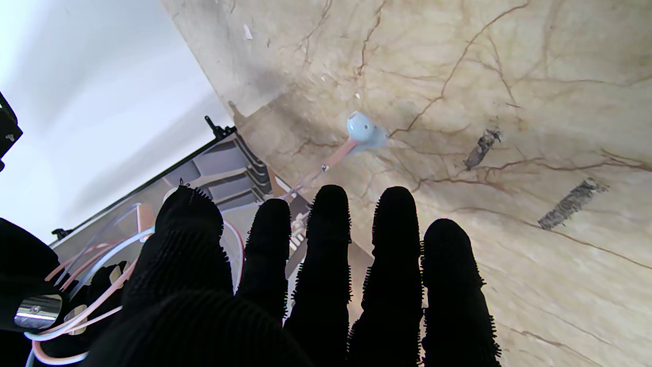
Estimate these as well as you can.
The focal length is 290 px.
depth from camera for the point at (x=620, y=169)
Roughly 13.1cm.
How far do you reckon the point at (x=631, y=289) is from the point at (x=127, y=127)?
Roughly 163.2cm.
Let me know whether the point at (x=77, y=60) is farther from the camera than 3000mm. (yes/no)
No.
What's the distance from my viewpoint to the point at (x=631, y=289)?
Roughly 16.0cm.
